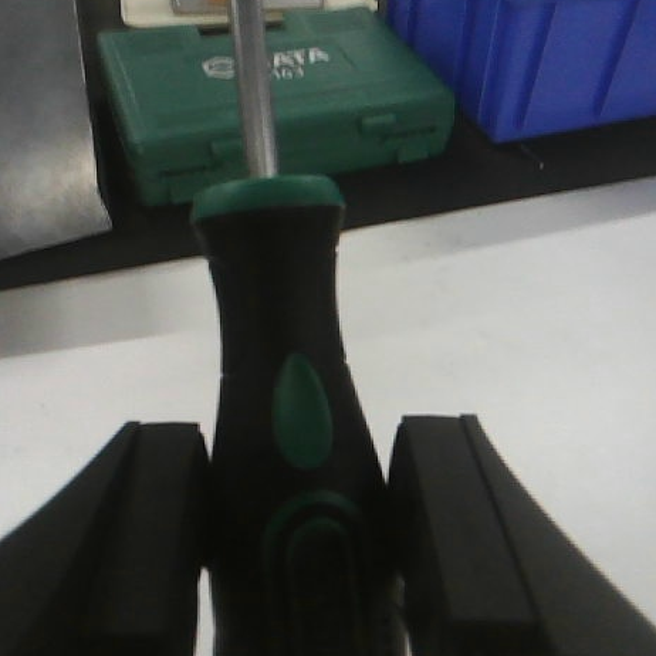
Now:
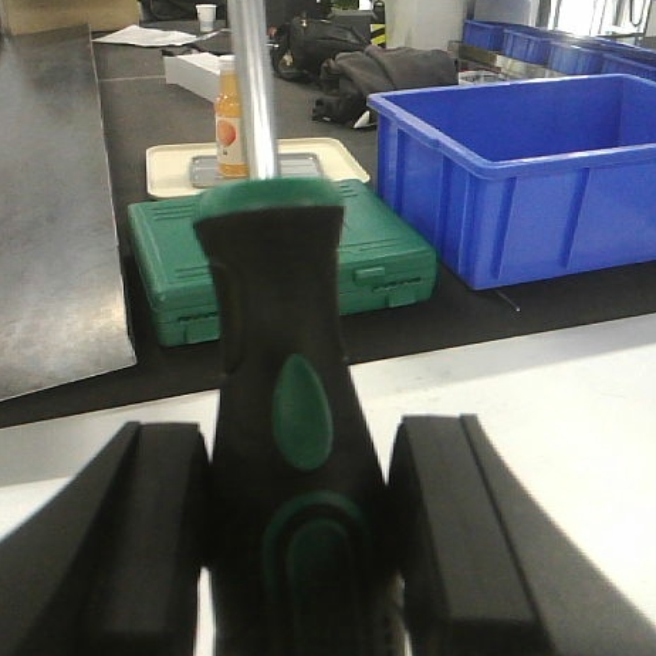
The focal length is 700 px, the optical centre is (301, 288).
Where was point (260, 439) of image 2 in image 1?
moved
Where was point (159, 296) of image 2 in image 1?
[137, 147]
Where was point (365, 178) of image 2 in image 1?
[373, 4]
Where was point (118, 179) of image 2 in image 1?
[86, 3]
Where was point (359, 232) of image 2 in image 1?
[367, 70]
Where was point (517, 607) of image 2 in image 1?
on the gripper
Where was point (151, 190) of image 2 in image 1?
[125, 18]
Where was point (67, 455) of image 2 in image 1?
[42, 329]
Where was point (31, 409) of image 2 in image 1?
[0, 275]
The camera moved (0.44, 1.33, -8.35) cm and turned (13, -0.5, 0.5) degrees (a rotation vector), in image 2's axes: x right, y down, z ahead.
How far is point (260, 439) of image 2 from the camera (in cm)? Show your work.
Match in image 1: it moved, so can't triangulate
Depth ≈ 10.3 cm
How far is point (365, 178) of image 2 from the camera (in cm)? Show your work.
Match in image 1: (373, 4)
Lens distortion: small
With the camera's turn undone = (373, 4) rotated by (-13, 0.5, -0.5) degrees = (373, 175)
Shift in x = 373 − 365 = 8 px, too small to triangulate
Depth ≈ 120.2 cm
